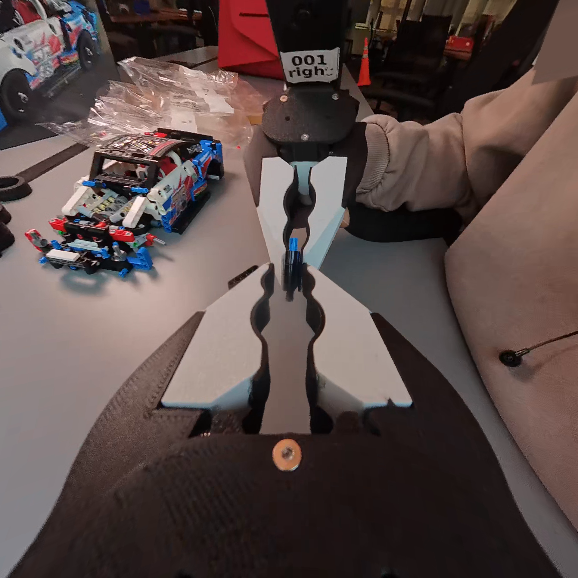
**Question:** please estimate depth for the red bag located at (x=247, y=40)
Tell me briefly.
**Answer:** 73.7 cm from the camera.

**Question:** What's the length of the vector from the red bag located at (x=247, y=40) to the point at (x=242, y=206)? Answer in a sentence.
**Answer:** That's roughly 75.1 cm.

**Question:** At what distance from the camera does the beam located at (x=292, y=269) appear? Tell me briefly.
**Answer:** Depth: 15.2 cm.

